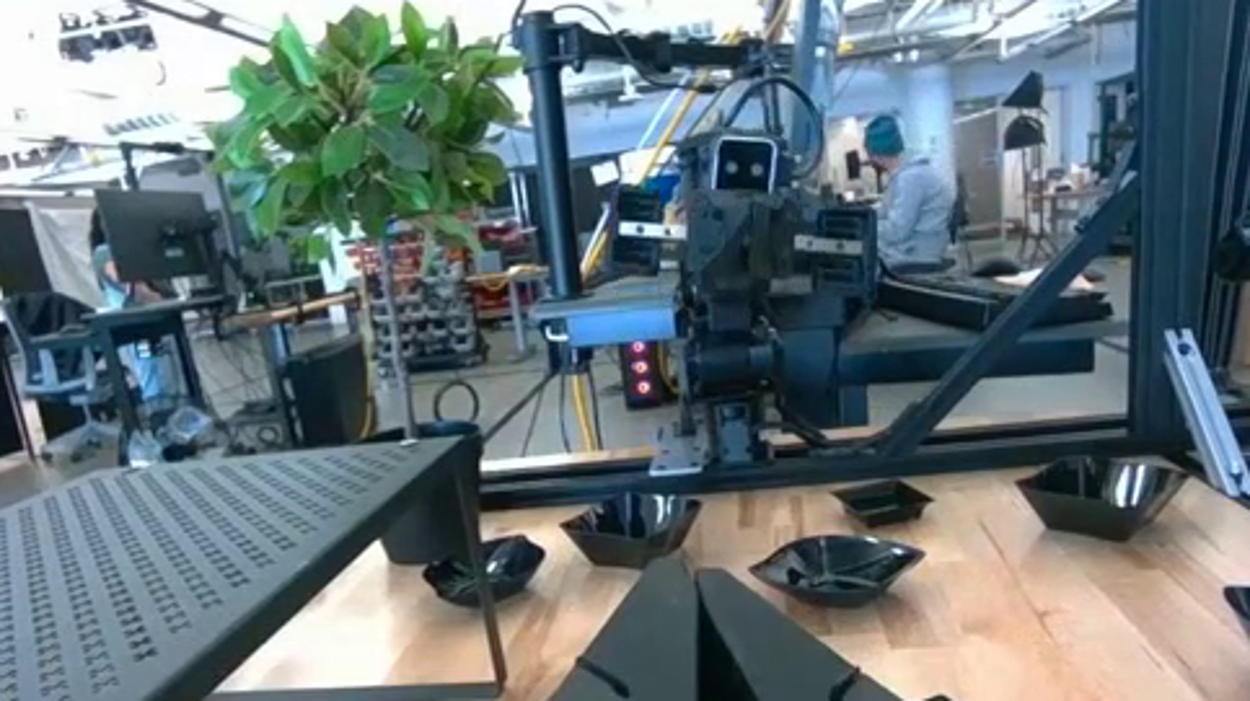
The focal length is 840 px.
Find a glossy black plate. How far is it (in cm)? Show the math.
Position in the image: (834, 572)
Endpoints: (751, 571), (901, 571)
Size in the image = 901 - 751 = 150 px
Physical size ≈ 11.2 cm
Distance from the camera = focal length × physical size / size in the image = 840 × 11.2 / 150 = 62.7 cm
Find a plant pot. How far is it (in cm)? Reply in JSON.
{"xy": [430, 528], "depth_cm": 71.9}
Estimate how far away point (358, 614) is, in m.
0.69
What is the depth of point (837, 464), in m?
0.87
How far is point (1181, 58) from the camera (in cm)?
68.7
